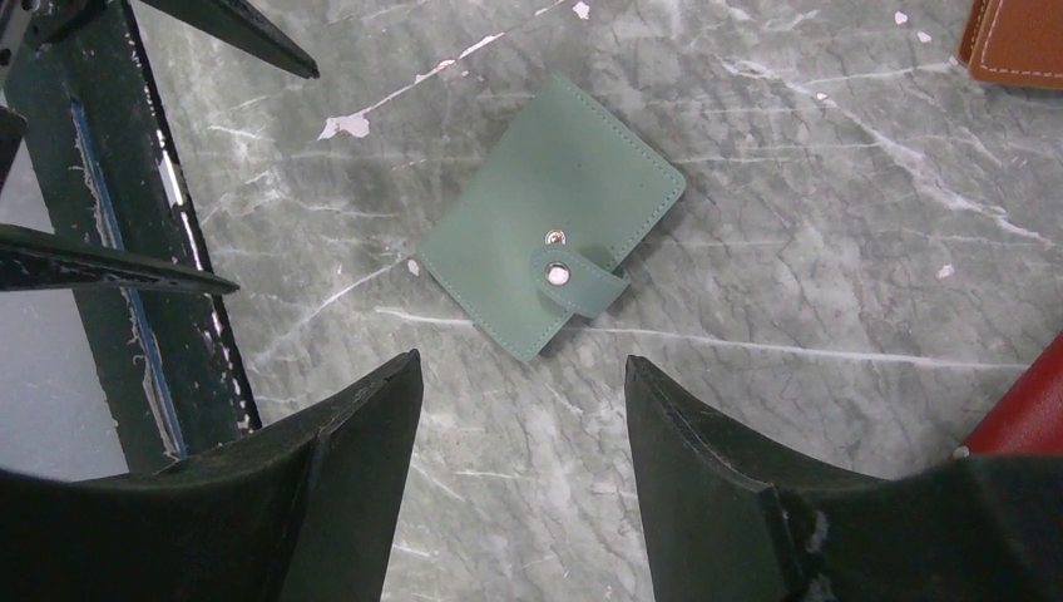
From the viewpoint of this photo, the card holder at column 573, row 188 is 0.22 m away.
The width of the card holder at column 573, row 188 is 0.08 m.
